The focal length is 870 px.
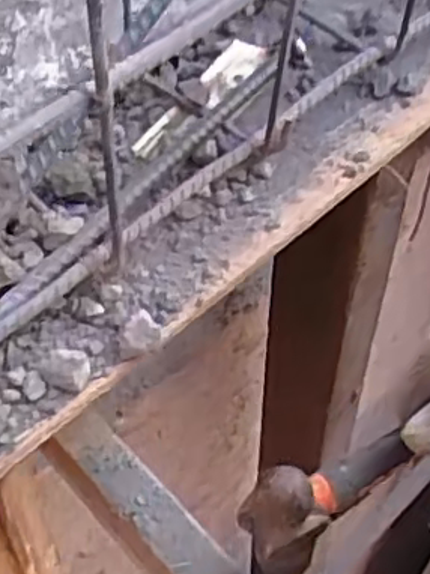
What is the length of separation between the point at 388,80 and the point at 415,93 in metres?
0.02

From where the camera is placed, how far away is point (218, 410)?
1259 millimetres

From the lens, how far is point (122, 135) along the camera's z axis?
628 mm

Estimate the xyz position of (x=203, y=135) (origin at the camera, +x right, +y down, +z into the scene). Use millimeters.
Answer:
(-8, -102, 600)

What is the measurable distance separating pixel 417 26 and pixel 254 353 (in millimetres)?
631

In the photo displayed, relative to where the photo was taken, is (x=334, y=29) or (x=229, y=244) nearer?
(x=229, y=244)

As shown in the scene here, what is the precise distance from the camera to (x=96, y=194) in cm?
58.8

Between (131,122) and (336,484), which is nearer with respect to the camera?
(336,484)

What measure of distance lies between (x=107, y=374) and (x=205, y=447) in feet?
2.64

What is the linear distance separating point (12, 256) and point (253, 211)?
16.6cm

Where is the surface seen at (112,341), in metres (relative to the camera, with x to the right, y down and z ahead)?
(-0.062, 0.033, 0.517)

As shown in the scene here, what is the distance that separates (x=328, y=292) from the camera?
1.25 metres

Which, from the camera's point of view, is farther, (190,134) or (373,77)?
(373,77)

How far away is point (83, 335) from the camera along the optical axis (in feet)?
1.71

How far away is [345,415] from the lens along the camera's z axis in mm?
1088

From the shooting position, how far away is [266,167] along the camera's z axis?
0.61 m

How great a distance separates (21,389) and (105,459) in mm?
154

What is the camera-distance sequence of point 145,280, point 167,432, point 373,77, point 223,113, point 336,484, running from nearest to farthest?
point 336,484 → point 145,280 → point 223,113 → point 373,77 → point 167,432

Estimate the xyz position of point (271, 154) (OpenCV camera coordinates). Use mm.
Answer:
(39, -91, 607)

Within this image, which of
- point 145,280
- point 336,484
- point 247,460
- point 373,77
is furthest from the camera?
point 247,460

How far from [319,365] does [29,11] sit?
2.775 feet

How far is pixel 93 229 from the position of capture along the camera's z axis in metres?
0.53

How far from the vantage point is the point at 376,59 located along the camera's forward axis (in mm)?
662
